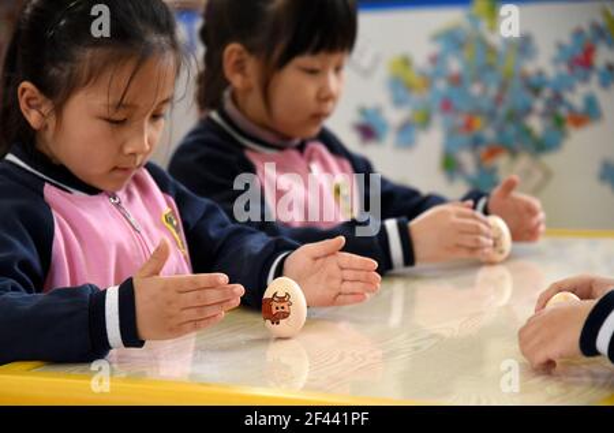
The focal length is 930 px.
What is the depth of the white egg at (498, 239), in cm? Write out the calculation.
Opposite edges: (497, 215), (495, 263)
Physical span ≈ 6.5 cm
Span in the image = √((497 − 495)² + (263 − 215)²) = 48 px
Depth = focal length × physical span ÷ span in the image = 930 × 6.5 ÷ 48 = 125.9 cm
